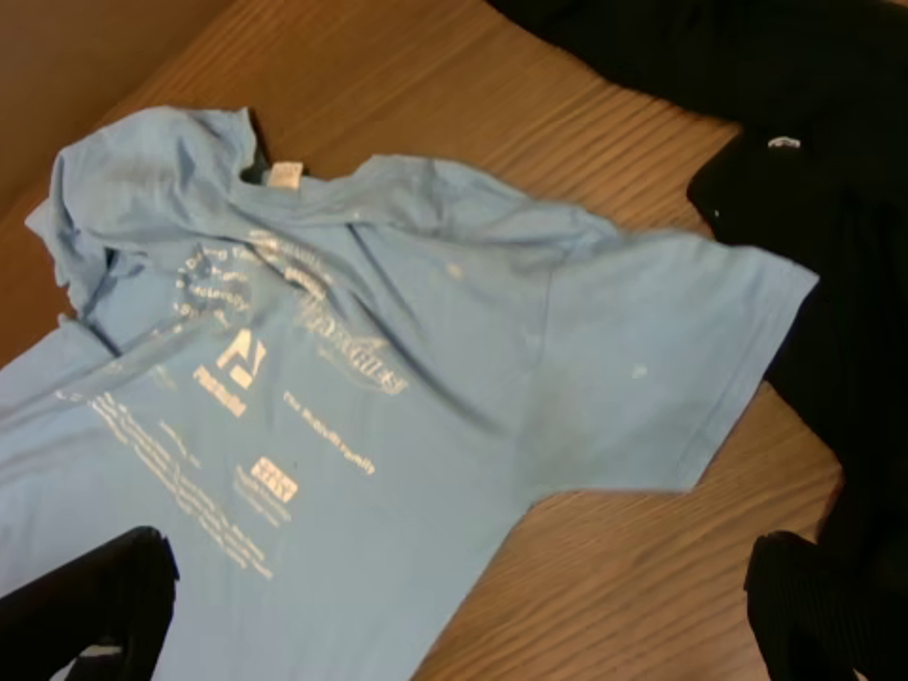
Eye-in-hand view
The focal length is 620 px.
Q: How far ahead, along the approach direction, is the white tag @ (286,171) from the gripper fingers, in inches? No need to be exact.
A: 17 in
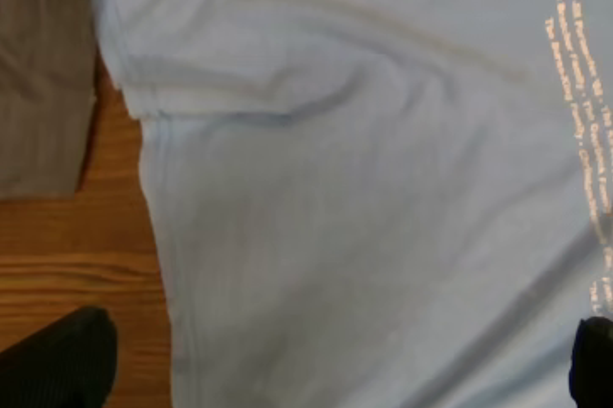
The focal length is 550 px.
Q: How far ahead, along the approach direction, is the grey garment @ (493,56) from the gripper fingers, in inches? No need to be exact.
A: 9 in
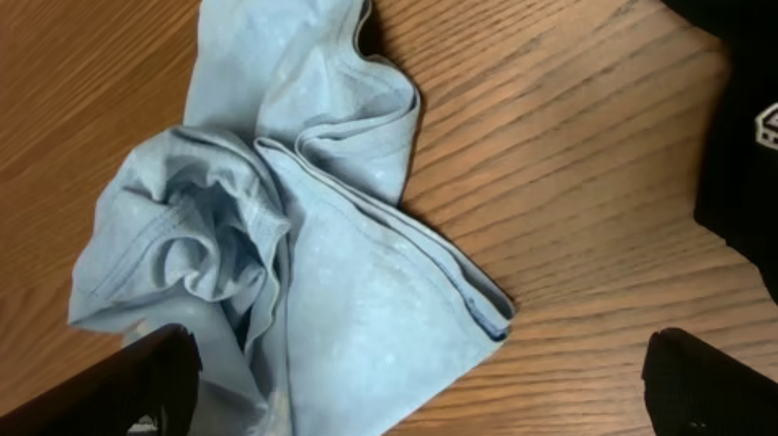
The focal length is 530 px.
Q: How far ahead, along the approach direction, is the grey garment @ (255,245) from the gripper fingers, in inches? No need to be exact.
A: 7 in
